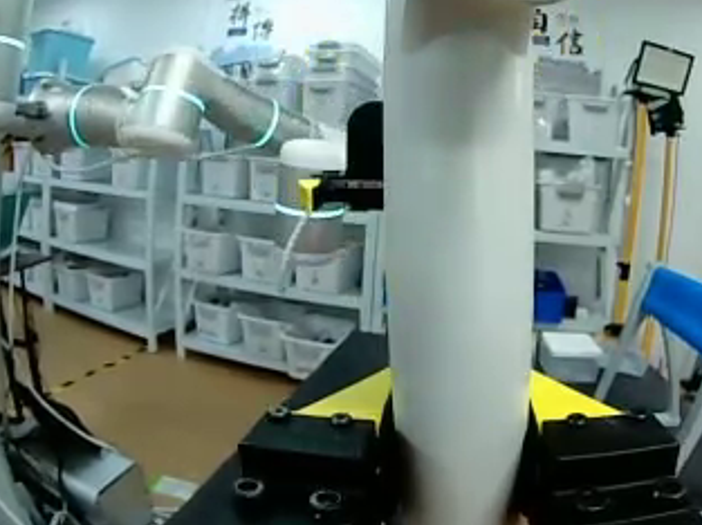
In this image, the depth of the spot at pixel 144,443 is roughly 1.79m.
The estimated depth of the spot at pixel 629,203 from the camera is 1.80m.
The depth at the spot at pixel 75,304 is 3.03m.
The depth at the spot at pixel 131,194 is 2.63m.
Of the spot at pixel 698,189 and the spot at pixel 117,30, the one in front from the camera's view is the spot at pixel 698,189.
The direct distance between the spot at pixel 575,236 and the spot at pixel 75,304 works out to 3.26m.
